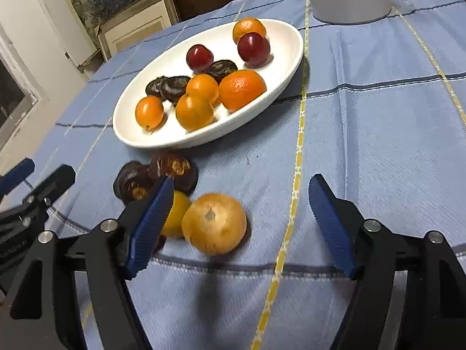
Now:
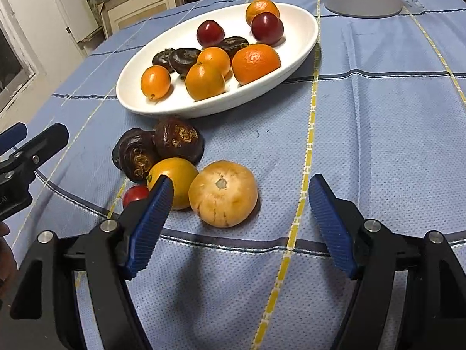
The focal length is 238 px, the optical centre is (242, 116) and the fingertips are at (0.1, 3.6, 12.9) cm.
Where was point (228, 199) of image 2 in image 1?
[217, 230]
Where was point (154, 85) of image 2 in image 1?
[148, 116]
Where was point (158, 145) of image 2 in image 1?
[153, 178]
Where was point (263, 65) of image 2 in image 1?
[248, 92]
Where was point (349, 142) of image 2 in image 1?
[336, 164]
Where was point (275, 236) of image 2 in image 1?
[265, 261]
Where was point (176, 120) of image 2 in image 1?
[168, 153]
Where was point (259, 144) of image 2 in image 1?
[249, 171]
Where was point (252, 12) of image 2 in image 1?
[238, 33]
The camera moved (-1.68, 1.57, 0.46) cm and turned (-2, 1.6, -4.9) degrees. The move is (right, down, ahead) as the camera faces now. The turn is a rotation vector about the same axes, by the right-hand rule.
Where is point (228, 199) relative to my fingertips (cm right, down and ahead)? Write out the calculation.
In image 1: (217, 230)
Lens distortion: too large to triangulate
Estimated depth ≈ 12.8 cm
Right of the camera = (x - centre x) × depth / focal length = (228 - 242) × 12.8 / 238 = -0.8 cm
Down from the camera = (y - centre y) × depth / focal length = (199 - 116) × 12.8 / 238 = 4.5 cm
From the fingertips = (right, down, depth) - fingertips = (-0.8, 4.5, 12.8) - (0.1, 3.6, 12.9) = (-0.9, 0.9, -0.1) cm
Between the fingers? yes
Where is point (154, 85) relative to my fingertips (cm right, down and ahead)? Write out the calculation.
In image 1: (148, 116)
Lens distortion: too large to triangulate
Estimated depth ≈ 24.7 cm
Right of the camera ≈ -9.6 cm
Down from the camera ≈ -3.5 cm
From the fingertips = (right, down, depth) - fingertips = (-9.6, -3.5, 24.7) - (0.1, 3.6, 12.9) = (-9.7, -7.1, 11.8) cm
Between the fingers? no
